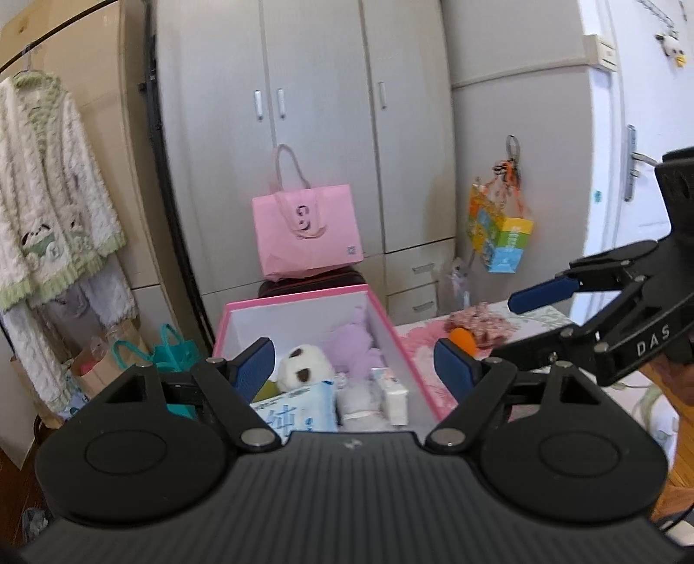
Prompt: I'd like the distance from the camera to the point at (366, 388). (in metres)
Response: 0.349 m

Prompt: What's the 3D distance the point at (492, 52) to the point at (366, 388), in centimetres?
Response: 109.9 cm

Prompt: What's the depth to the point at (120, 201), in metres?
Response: 0.930 m

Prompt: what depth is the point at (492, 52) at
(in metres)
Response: 0.843 m

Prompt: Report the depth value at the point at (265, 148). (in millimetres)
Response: 964 mm

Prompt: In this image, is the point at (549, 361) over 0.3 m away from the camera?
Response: no

